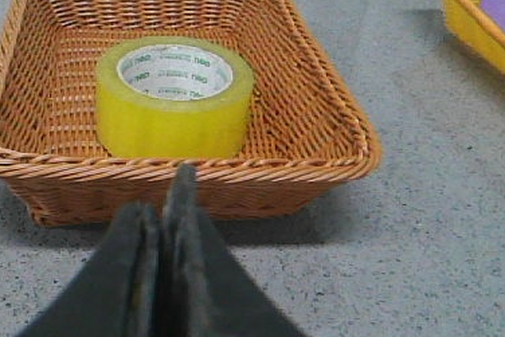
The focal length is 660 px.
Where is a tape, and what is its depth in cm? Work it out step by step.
Location: (180, 113)
Edges: (97, 96), (250, 96)
Apparent size = 250 − 97 = 153 px
True size ≈ 10.4 cm
Depth = focal length × true size ÷ apparent size = 660 × 10.4 ÷ 153 = 44.9 cm
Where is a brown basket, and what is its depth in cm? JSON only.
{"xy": [310, 142], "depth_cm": 45.6}
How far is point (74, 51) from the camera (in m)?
0.61
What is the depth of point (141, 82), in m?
0.49
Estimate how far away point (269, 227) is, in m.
0.42
